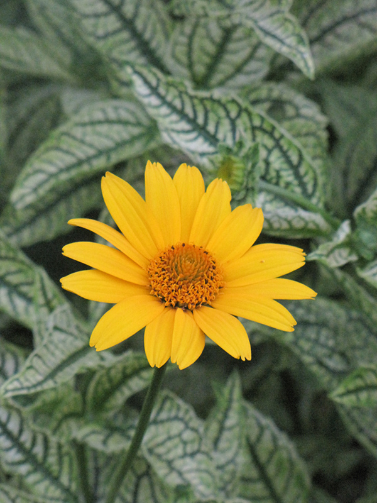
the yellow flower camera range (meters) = 0.204
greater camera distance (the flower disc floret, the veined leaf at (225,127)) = veined leaf
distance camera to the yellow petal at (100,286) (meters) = 0.185
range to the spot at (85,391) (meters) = 0.255
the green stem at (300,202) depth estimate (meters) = 0.247
